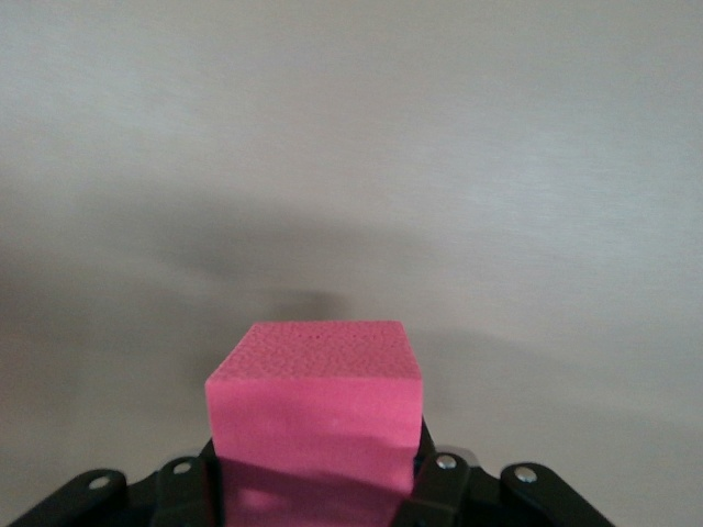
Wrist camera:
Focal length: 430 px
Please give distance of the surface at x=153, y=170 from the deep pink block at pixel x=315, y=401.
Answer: about 191 mm
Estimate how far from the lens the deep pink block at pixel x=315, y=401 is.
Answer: about 116 mm
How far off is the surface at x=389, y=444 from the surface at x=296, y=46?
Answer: about 207 mm
